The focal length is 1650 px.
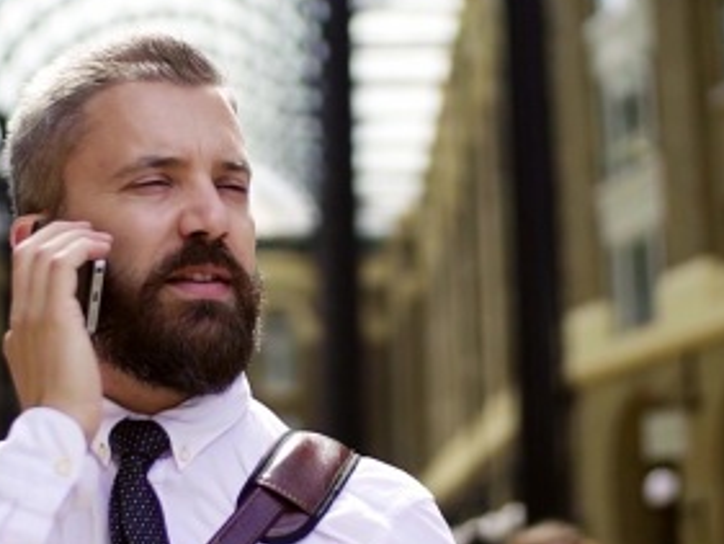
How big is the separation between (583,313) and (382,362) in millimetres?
42268

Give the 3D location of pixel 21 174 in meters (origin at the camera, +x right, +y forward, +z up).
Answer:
(-0.38, 1.83, 0.11)

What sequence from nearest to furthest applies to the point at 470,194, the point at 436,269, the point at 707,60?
the point at 707,60, the point at 470,194, the point at 436,269

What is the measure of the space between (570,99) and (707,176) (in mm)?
5618

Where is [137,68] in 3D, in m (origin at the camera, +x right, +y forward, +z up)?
(-0.24, 1.73, 0.21)

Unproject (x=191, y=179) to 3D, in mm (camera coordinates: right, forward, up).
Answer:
(-175, 1694, 96)

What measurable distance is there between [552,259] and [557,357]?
0.75 meters

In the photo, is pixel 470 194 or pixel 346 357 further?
pixel 470 194

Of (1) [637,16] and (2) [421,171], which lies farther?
(2) [421,171]

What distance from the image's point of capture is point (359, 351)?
16563 millimetres

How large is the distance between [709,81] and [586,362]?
589 centimetres

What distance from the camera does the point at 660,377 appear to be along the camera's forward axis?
25.9 metres

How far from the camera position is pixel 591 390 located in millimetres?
28412

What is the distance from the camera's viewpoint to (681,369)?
2503 cm

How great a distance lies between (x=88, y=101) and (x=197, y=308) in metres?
0.25

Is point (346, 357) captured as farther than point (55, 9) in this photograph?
No

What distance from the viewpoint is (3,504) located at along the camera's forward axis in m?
1.43

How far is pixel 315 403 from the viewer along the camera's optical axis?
219 ft

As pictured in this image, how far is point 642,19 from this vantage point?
2690cm

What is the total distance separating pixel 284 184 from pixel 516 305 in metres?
38.1

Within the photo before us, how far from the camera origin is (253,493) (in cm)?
160

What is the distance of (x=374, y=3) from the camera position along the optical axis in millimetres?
23568

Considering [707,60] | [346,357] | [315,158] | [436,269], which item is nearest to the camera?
[346,357]
